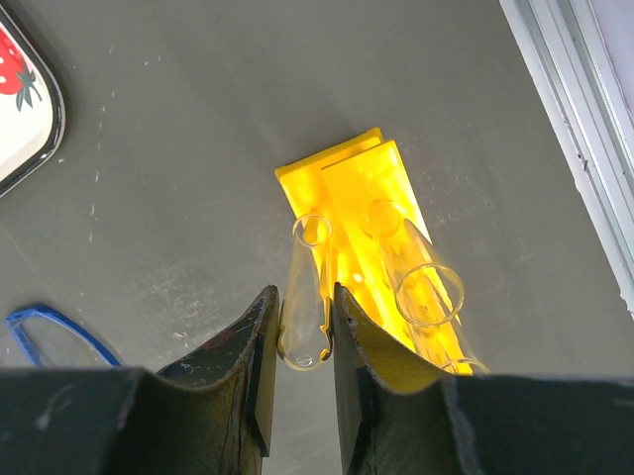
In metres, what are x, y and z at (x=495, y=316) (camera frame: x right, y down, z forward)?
(0.141, 0.060, 0.305)

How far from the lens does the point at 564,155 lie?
0.268m

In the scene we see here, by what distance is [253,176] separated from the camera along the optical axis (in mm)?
284

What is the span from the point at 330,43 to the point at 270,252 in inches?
6.07

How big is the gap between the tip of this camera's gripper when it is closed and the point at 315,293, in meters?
0.004

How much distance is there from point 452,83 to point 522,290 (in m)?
0.164

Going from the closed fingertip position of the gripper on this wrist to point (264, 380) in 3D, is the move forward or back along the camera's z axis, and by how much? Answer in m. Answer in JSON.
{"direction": "back", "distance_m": 0.055}

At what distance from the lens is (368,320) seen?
10.6cm

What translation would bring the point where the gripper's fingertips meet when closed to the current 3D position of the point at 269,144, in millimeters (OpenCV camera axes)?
(-30, -89, 128)

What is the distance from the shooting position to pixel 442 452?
0.039 meters

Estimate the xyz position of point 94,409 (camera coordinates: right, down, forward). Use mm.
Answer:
(-18, 14, 32)

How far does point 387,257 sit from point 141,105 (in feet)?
0.680

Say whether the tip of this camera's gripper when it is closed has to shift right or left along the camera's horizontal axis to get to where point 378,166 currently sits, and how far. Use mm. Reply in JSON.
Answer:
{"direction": "right", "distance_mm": 33}

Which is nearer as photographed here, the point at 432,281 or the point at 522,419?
the point at 522,419

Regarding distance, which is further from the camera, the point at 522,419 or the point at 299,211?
the point at 299,211

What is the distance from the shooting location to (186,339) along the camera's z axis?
0.328 m

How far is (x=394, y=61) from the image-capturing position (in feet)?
0.842

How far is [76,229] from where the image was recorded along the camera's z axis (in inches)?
12.00

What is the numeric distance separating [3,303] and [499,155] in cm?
41.7

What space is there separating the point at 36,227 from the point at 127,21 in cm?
17.4

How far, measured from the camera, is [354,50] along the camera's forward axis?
256mm

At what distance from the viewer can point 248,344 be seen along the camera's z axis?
88mm

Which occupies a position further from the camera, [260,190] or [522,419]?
[260,190]

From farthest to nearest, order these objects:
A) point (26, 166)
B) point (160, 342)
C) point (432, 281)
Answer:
point (160, 342) → point (26, 166) → point (432, 281)

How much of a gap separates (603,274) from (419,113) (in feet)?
0.614

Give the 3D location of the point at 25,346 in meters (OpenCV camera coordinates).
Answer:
(-0.256, 0.093, 0.336)

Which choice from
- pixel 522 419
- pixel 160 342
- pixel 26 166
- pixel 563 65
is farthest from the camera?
pixel 160 342
